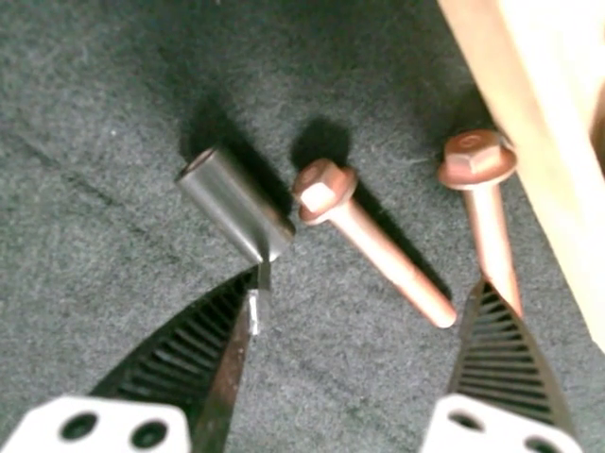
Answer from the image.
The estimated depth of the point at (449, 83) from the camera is 4.7 in.
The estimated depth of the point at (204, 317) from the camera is 4.2 in.
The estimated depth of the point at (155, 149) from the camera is 4.9 in.
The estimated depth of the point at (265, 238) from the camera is 4.9 in.
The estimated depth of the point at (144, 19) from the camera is 4.3 in.
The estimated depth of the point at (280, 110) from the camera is 4.7 in.
